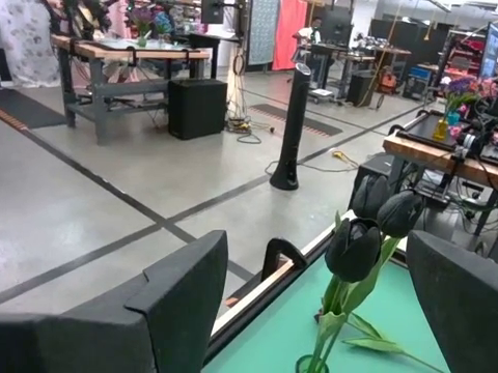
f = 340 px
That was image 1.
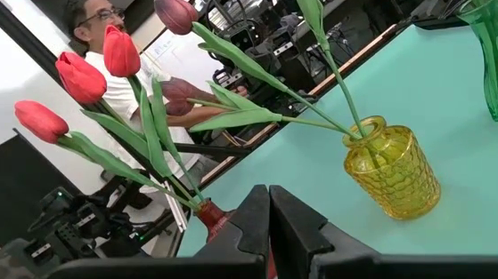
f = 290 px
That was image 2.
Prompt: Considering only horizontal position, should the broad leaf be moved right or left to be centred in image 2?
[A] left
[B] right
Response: B

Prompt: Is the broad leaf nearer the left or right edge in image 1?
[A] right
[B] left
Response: A

